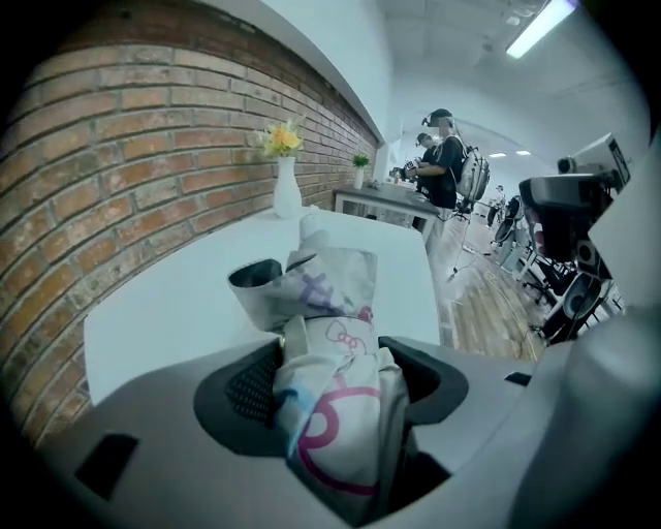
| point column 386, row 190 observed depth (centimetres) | 137.7 |
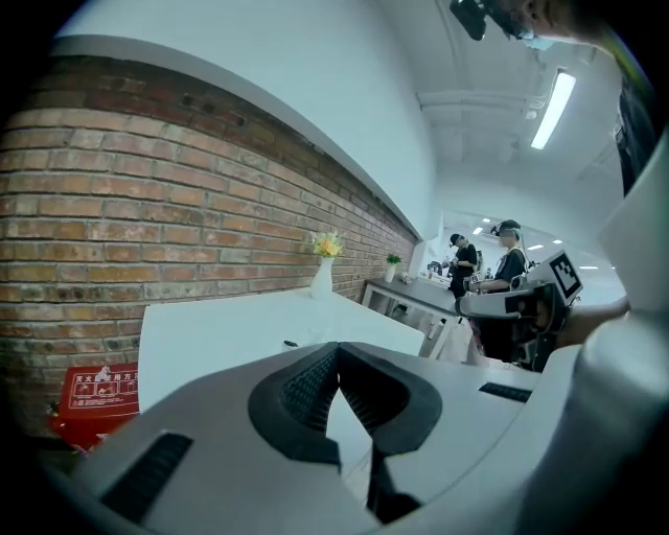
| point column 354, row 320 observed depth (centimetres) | 58.7 |
